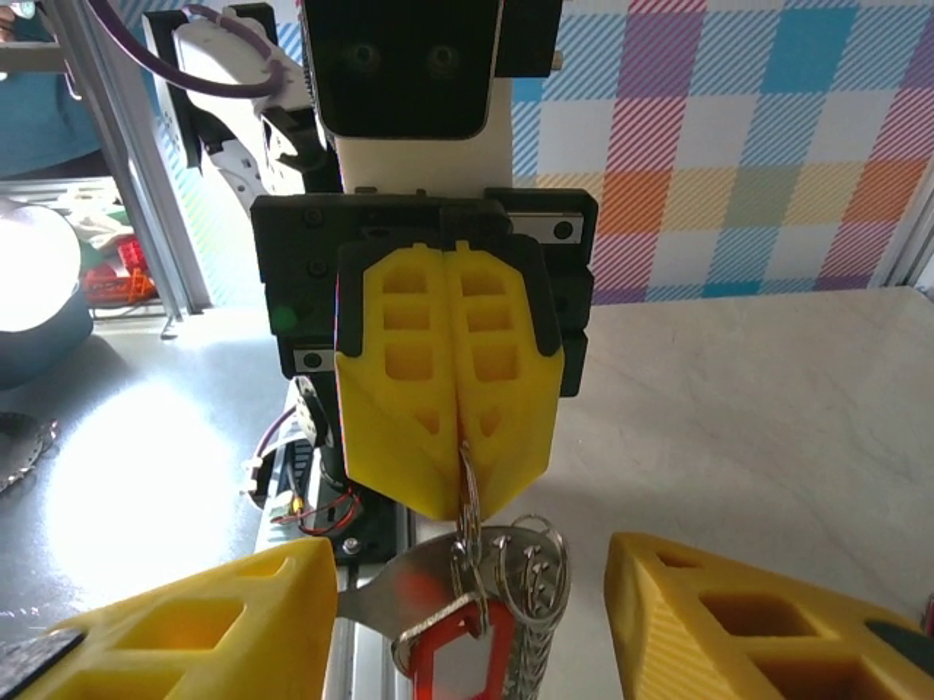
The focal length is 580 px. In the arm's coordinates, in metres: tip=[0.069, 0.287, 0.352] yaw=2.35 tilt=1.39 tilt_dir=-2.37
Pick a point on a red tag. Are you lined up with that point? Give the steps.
Red tag: pixel (456, 667)
Where the gripper would land, going straight down: (468, 605)
Offset right in the picture ≈ -0.002 m
Offset up in the picture ≈ -0.005 m
Picture right, in the arm's axes = (cos(yaw), sin(yaw)) = (cos(2.35), sin(2.35)) = (-0.703, 0.711)
Picture up, in the arm's axes = (-sin(yaw), cos(yaw)) = (-0.711, -0.703)
Move = offset right × picture right + offset up × picture up = -0.002 × (-0.703, 0.711) + (-0.005) × (-0.711, -0.703) = (0.005, 0.002) m
Target = tip + move = (0.069, 0.287) + (0.005, 0.002) = (0.074, 0.289) m
Distance to move = √(0.005² + 0.002²) = 0.005 m
Lined up (within 0.02 m)? 0.005 < 0.02, so yes
